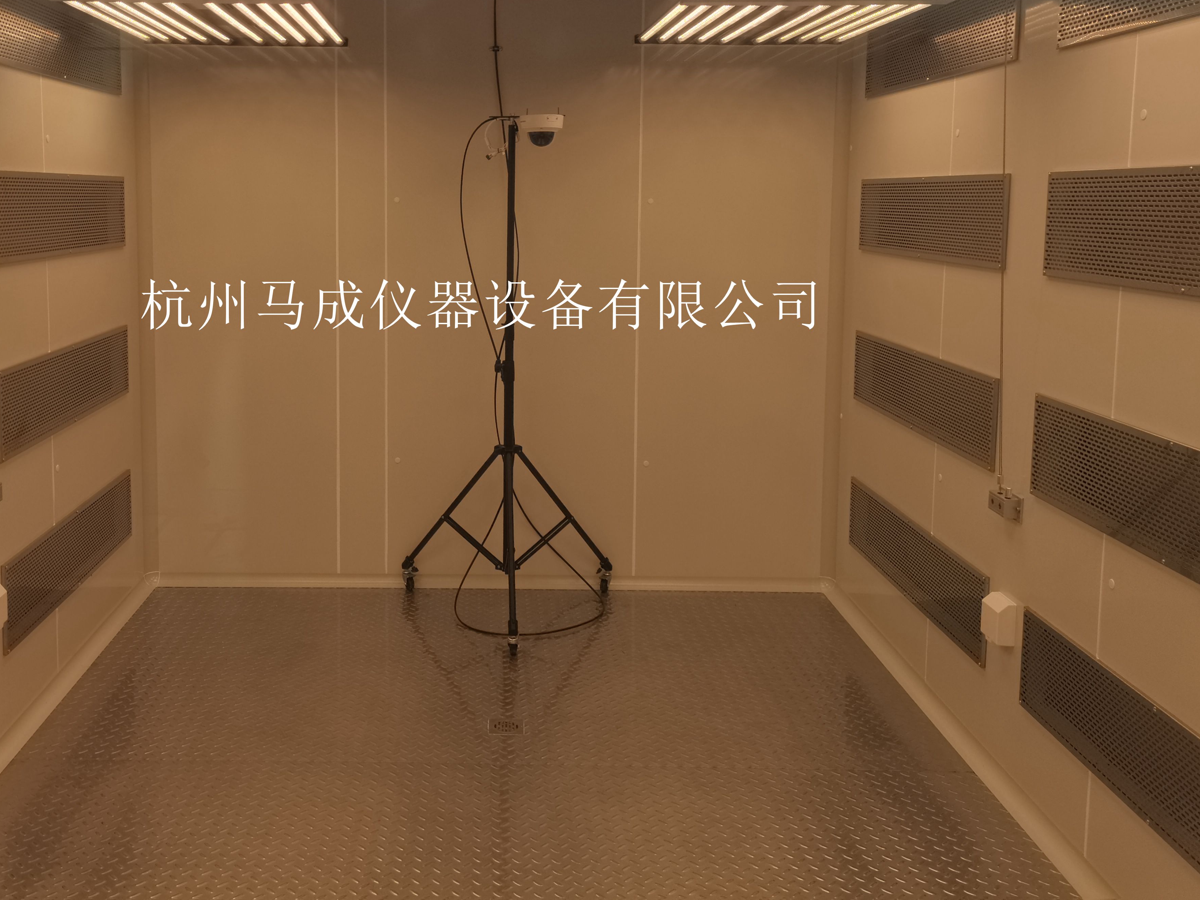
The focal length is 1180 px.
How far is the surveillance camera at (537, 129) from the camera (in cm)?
420.3
